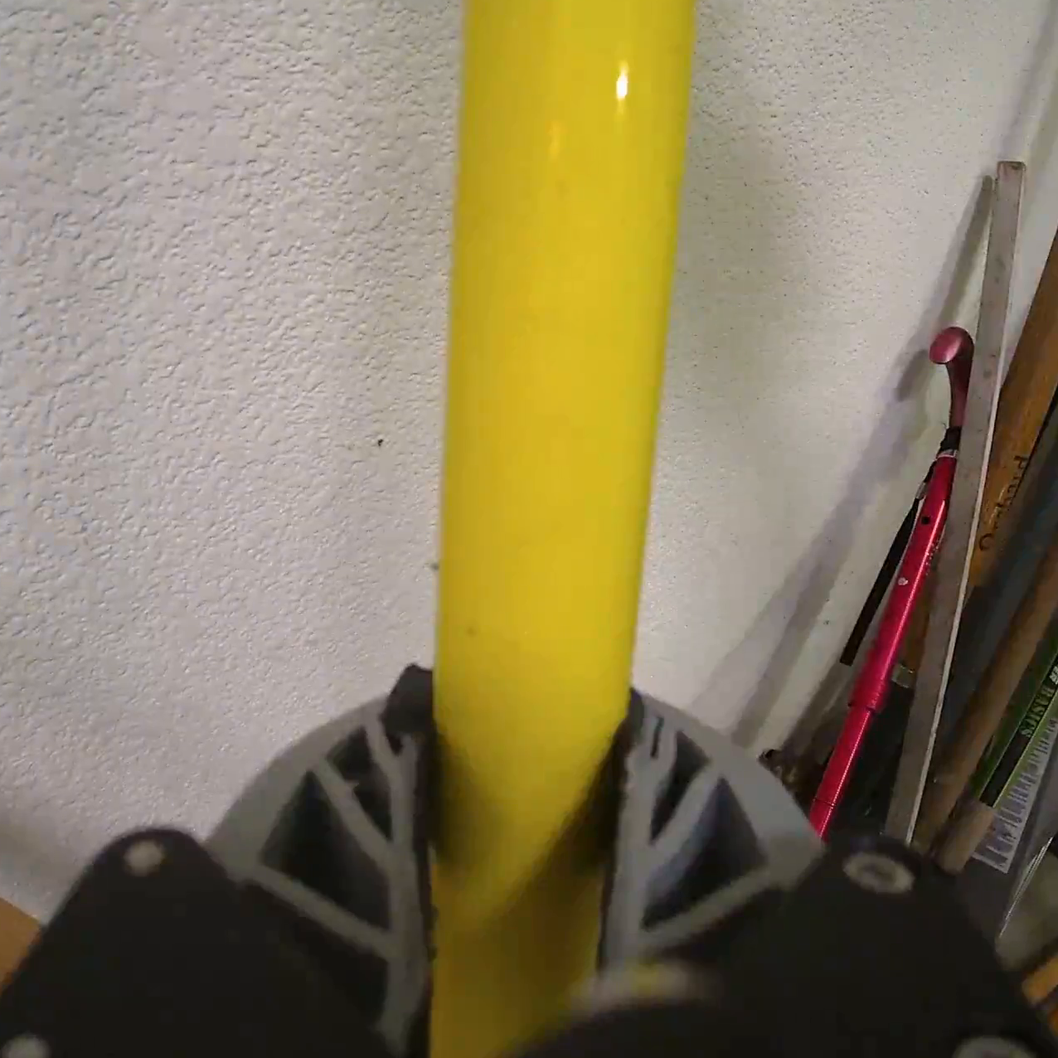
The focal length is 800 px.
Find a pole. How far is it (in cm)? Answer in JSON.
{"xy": [560, 245], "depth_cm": 9.6}
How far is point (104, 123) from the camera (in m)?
0.204
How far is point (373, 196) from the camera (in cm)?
26.4
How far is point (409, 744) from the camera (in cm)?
10.9
